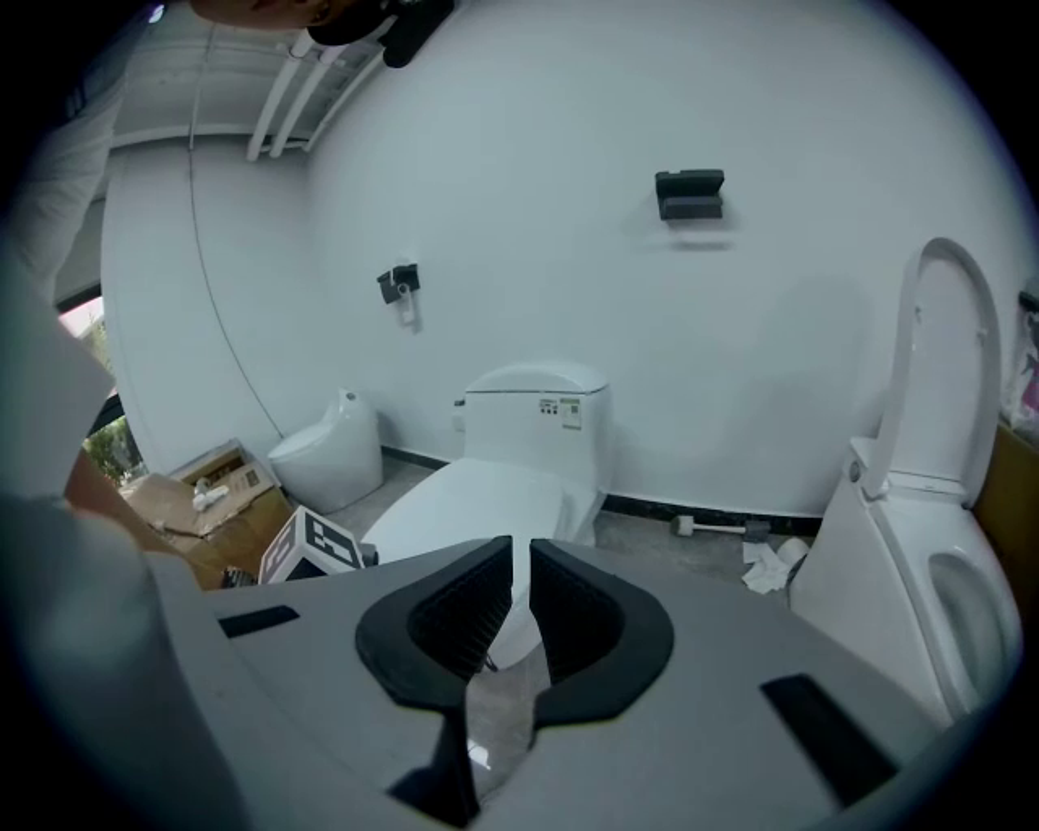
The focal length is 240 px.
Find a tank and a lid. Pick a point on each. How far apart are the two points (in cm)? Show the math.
Tank: pixel (543, 416), depth ≈ 58.2 cm
Lid: pixel (546, 377), depth ≈ 55.4 cm
Difference in the image plane ≈ 8.9 cm
Depth difference = 58.2 − 55.4 = 2.8 cm
Straight-line distance = √(difference in the image plane² + depth difference²) = √(8.9² + 2.8²) = 9.3 cm
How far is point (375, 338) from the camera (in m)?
1.227
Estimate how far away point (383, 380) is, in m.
1.336
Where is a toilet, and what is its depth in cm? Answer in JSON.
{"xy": [531, 474], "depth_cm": 51.6}
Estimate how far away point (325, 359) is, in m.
1.423
